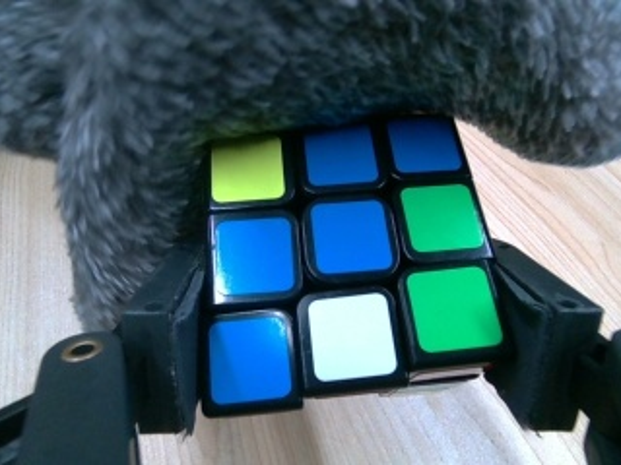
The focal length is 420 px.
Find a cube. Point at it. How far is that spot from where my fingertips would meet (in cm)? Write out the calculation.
Where the fingertips would meet: pixel (335, 256), depth ≈ 11.2 cm
Cube: pixel (348, 262), depth ≈ 8.0 cm
Ahead = object depth - fingertip depth = 8.0 - 11.2 = -3.2 cm
Right of the fingertips ≈ 0.0 cm
Down from the fingertips ≈ -0.1 cm
Distance = √(ahead² + right² + down²) = √((-3.2)² + 0.0² + (-0.1)²) = 3.2 cm
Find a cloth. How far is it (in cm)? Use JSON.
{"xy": [280, 66], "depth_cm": 8.8}
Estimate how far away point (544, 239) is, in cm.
23.9
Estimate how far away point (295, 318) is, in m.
0.08
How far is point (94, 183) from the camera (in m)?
0.10
